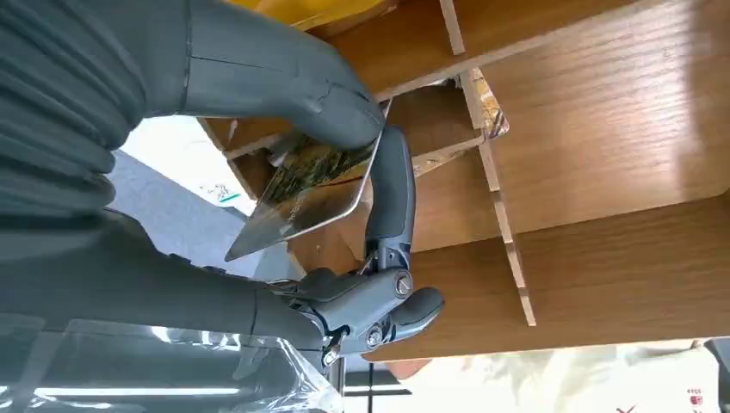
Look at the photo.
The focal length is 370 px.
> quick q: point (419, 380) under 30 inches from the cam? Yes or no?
yes
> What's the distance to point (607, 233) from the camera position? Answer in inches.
8.2
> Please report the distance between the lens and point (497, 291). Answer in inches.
8.7
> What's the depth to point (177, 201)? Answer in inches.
67.9
